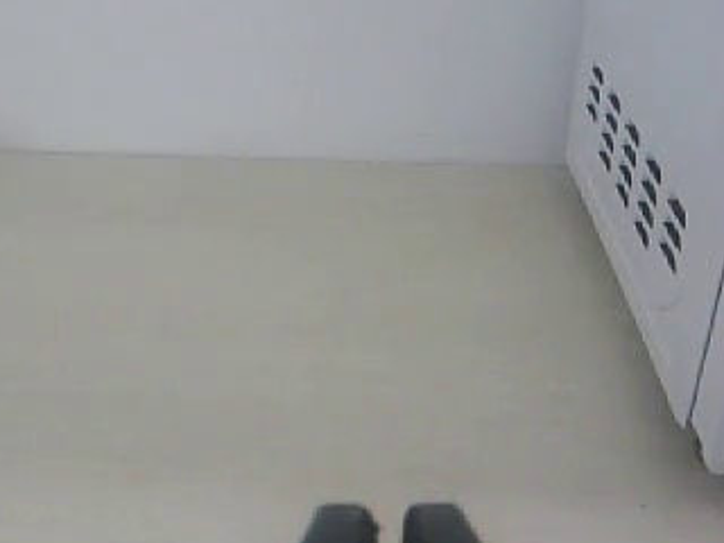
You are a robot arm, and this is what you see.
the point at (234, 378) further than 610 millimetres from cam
No.
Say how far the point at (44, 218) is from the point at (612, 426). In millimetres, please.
Approximately 313 millimetres.
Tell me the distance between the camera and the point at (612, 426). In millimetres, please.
Approximately 457 millimetres.
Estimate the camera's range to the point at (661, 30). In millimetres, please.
Approximately 461 millimetres.
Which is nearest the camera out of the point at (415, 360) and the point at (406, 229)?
The point at (415, 360).
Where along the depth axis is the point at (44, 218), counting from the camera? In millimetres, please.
Approximately 588 millimetres.
